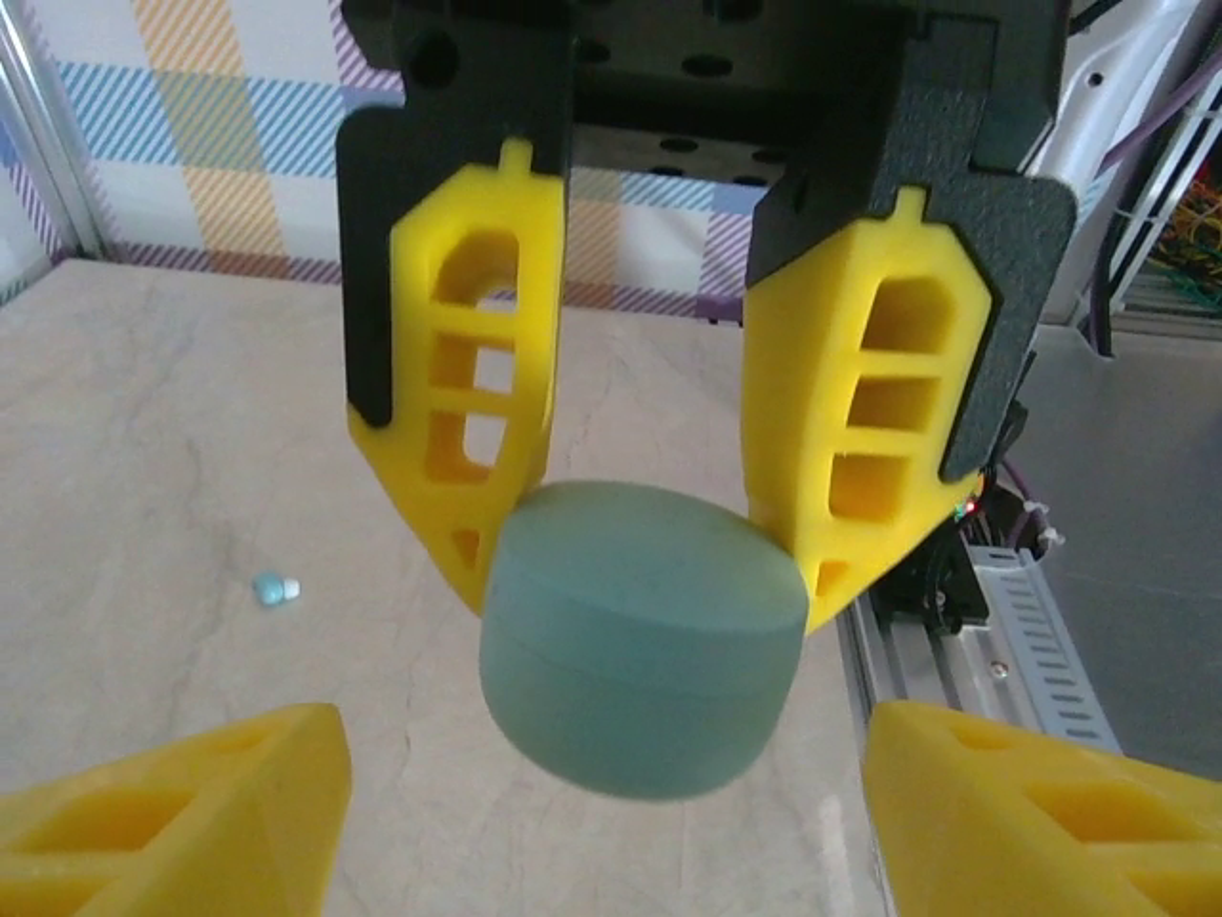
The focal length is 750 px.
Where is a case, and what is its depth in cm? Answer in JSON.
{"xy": [642, 640], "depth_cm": 7.7}
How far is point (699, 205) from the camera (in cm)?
72.6
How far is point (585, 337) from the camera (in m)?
0.687
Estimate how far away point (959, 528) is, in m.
0.519
